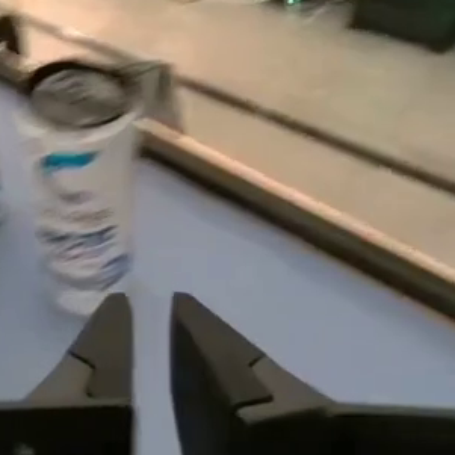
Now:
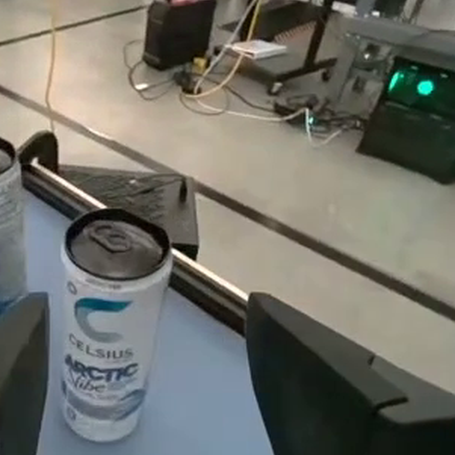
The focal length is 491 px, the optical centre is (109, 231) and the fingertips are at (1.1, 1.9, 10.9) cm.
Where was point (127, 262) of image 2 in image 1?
[88, 110]
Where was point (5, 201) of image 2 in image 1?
out of view
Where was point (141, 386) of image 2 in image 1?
[123, 251]
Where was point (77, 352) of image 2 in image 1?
[50, 221]
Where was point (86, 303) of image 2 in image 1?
[49, 161]
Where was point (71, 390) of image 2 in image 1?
[52, 266]
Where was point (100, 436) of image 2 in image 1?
[86, 308]
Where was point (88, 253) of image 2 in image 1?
[46, 107]
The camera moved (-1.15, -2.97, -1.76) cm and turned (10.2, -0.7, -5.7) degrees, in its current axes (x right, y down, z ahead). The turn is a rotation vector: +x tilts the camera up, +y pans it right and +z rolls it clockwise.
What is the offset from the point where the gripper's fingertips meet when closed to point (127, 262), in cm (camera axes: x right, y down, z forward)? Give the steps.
Same point in image 1: (88, 110)
Lens distortion: small
Without the rotation = (88, 110) rotated by (-10.2, 0.7, 5.7) degrees = (102, 198)
Shift in y = 198 - 262 = -64 px
Pixels from centre = 198 - 231 = -33 px
Depth = (focal length · move down - pixels from centre · move ahead) / shift = (491 · (-2.97) - (-33) · (-1.76)) / (-64) = (-1458.27 - 58.08) / (-64) = -1516.35 / (-64) = 23.7 cm
Right of the camera = (x - centre x) · depth / focal length = (127 - 109) · 23.7 / 491 = 0.9 cm
Down from the camera = (y - centre y) · depth / focal length = (262 - 231) · 23.7 / 491 = 1.5 cm
From the fingertips = (right, down, depth) - fingertips = (0.9, 1.5, 23.7) - (1.1, 1.9, 10.9) = (-0.2, -0.4, 12.8) cm
Between the fingers? no
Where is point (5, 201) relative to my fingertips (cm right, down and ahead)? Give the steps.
Same point in image 1: out of view, so can't triangulate
Depth by eye ≈ 30.7 cm
Right of the camera = (x - centre x) · depth / focal length = (5 - 109) · 30.7 / 491 = -6.5 cm
Down from the camera = (y - centre y) · depth / focal length = (201 - 231) · 30.7 / 491 = -1.9 cm
From the fingertips = (right, down, depth) - fingertips = (-6.5, -1.9, 30.7) - (1.1, 1.9, 10.9) = (-7.6, -3.8, 19.8) cm
Between the fingers? no
